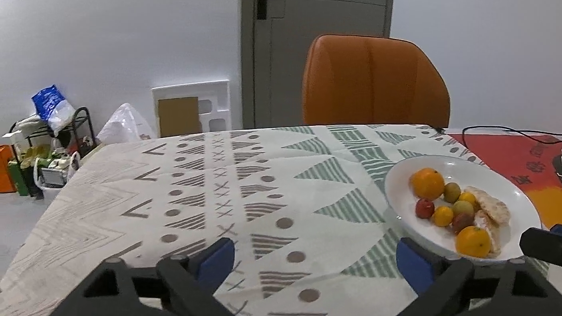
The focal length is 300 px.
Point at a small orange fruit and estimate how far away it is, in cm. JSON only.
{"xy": [427, 183], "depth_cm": 35.5}
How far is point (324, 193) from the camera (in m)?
0.372
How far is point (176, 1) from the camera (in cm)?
128.6
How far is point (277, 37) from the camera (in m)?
1.542
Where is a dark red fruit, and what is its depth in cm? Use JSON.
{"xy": [424, 208], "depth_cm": 32.6}
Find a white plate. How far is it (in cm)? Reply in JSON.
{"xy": [462, 172], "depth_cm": 39.1}
